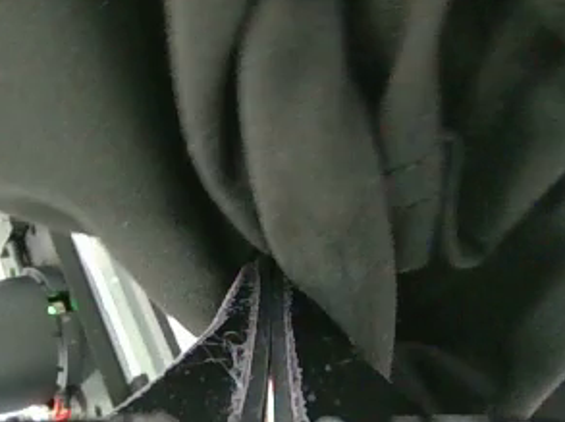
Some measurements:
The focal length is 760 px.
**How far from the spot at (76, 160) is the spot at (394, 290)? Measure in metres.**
0.056 metres

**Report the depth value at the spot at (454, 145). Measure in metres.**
0.115 metres

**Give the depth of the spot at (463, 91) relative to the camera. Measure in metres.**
0.112 metres

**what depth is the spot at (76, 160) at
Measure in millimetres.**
123 millimetres

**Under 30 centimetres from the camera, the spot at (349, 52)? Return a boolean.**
true

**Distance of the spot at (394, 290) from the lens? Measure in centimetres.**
12.0 centimetres

